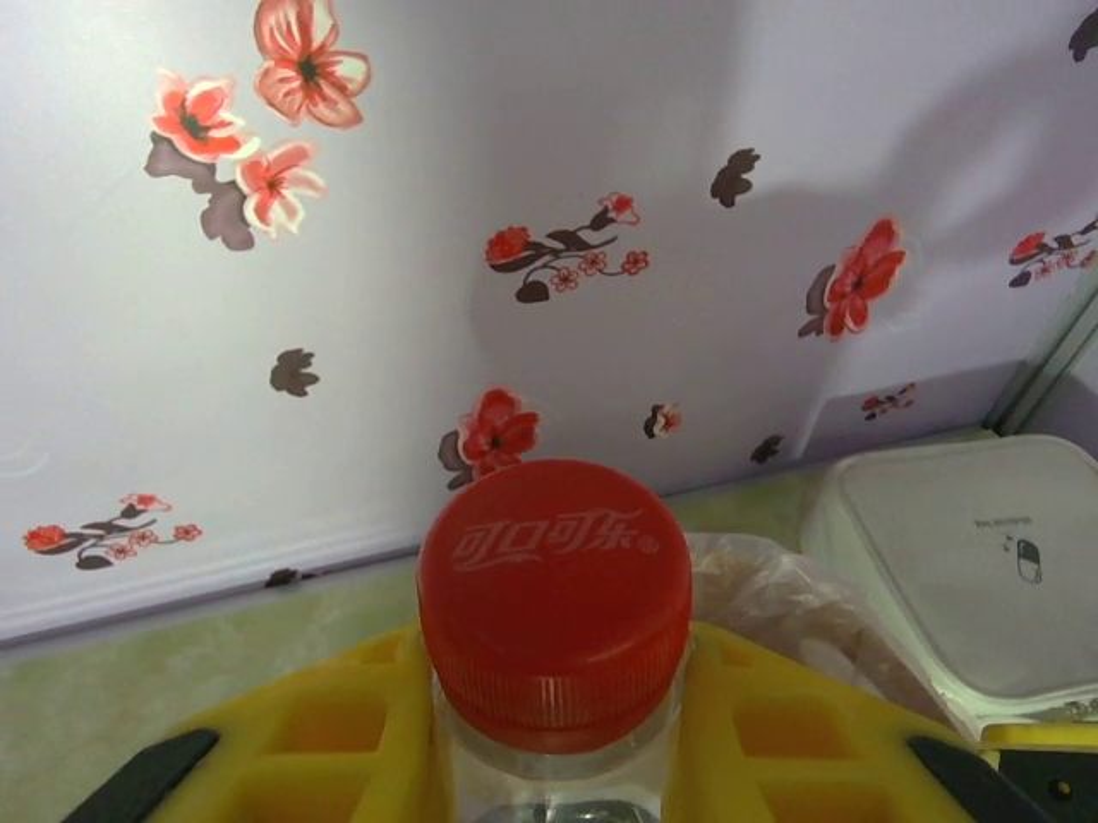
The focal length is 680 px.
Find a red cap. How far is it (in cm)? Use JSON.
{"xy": [555, 566], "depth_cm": 7.1}
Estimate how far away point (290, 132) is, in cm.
36.3
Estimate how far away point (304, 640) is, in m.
0.559
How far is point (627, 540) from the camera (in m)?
0.074
